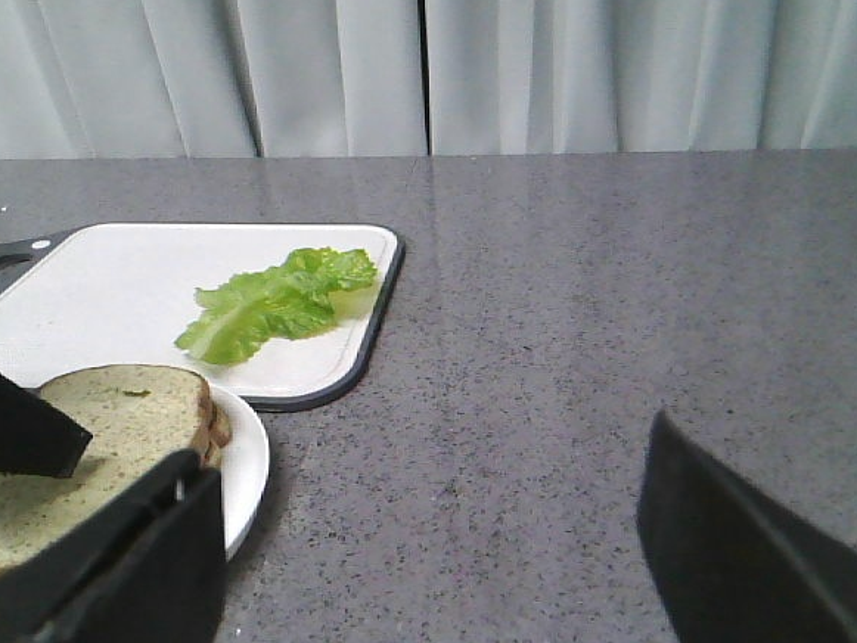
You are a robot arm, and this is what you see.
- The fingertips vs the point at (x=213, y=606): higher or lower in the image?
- Higher.
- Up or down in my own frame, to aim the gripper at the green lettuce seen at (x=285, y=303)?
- Down.
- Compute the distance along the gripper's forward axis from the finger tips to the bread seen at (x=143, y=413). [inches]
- 9.4 inches.
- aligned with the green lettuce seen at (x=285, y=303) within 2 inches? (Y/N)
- N.
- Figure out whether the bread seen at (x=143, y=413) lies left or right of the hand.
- Left.
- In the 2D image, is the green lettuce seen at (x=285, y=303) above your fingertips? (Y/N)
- Y.
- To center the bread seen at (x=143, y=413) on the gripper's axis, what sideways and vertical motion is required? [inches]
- Left by 5.8 inches; down by 4.8 inches.
